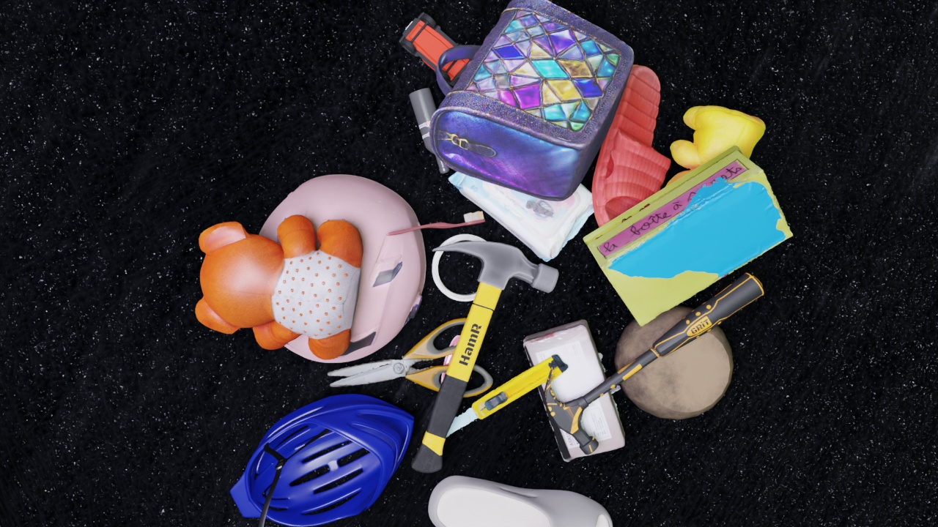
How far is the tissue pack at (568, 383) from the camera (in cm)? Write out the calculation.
Edge pixels: (556, 327), (600, 453)
True size across the view ~ 18.6 cm
Size in pixels = sqrt((600 - 556)**2 + (453 - 327)**2) = 133 px
Focal length ~ 670 px
Depth = focal length * true size / size in pixels = 670 * 18.6 / 133 = 93.7 cm
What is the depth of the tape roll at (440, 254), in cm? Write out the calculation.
Edge pixels: (458, 234), (458, 302)
True size across the view ~ 9.4 cm
Size in pixels = 302 - 234 = 68 px
Depth = focal length * true size / size in pixels = 670 * 9.4 / 68 = 92.6 cm
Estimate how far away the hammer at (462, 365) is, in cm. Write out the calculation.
Edge pixels: (459, 241), (434, 472)
True size across the view ~ 31.1 cm
Size in pixels = sqrt((459 - 434)**2 + (472 - 241)**2) = 232 px
Depth = focal length * true size / size in pixels = 670 * 31.1 / 232 = 89.8 cm
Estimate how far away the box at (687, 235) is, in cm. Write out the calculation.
Edge pixels: (609, 283), (770, 185)
True size across the view ~ 23.5 cm
Size in pixels = sqrt((770 - 609)**2 + (283 - 185)**2) = 188 px
Depth = focal length * true size / size in pixels = 670 * 23.5 / 188 = 83.8 cm
